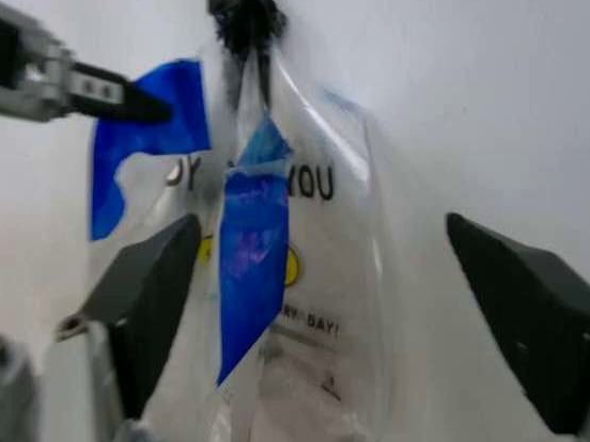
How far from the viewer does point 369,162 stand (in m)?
0.363

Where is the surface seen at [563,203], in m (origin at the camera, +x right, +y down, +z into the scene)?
(0.291, -0.014, 0.379)

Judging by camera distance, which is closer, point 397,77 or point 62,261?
point 397,77

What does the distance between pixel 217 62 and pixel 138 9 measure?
135 mm

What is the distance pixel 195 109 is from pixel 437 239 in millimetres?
312

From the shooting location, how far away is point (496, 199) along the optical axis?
1.307 ft

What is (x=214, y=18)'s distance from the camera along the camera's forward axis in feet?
1.481

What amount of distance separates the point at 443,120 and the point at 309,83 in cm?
15.6

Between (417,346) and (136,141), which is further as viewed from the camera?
(417,346)

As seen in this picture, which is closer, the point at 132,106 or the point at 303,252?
the point at 132,106

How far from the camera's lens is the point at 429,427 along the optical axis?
0.490m

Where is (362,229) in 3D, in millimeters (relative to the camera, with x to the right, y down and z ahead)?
(72, 6, 370)

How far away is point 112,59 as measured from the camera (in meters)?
0.513

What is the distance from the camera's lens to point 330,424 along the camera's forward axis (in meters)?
0.461

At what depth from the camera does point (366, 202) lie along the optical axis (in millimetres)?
361

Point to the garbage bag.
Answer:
(290, 246)

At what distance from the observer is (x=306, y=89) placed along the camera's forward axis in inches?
15.96

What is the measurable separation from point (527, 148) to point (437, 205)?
10.0cm
